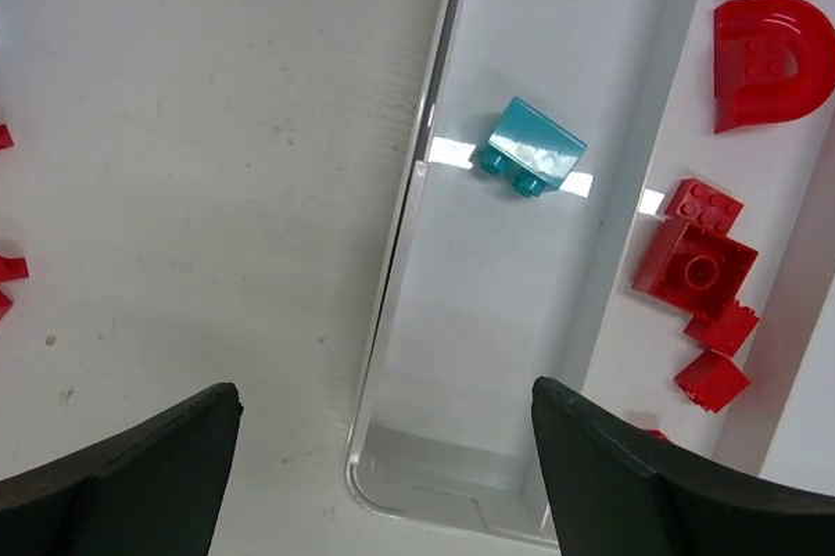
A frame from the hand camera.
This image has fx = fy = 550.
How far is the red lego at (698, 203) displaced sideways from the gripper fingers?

right 12.5 centimetres

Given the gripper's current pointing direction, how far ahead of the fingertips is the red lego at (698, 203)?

~9.6 centimetres

